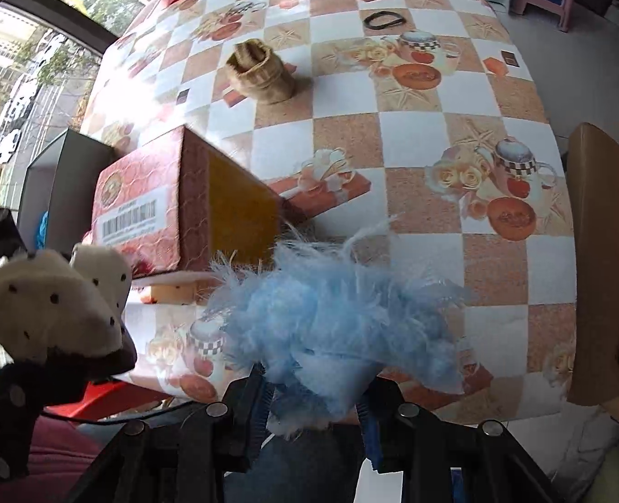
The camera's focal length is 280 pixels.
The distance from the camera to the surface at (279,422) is 0.087 meters.
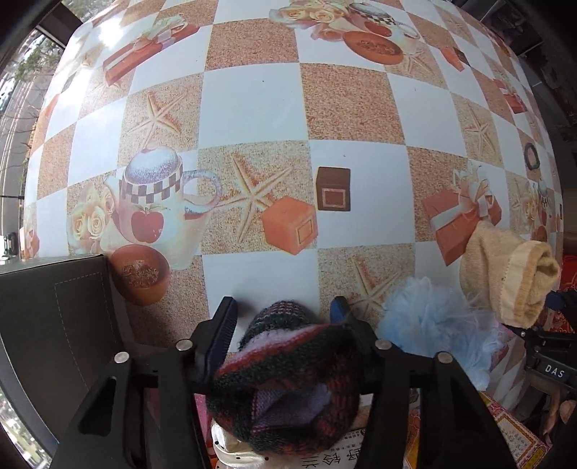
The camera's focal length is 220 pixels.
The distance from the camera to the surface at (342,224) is 0.121 meters.
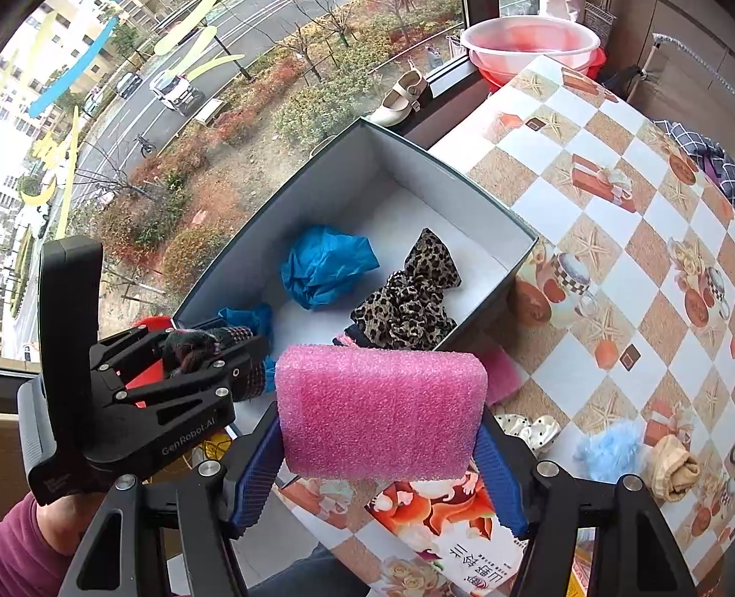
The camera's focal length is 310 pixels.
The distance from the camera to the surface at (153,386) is 0.132 meters.
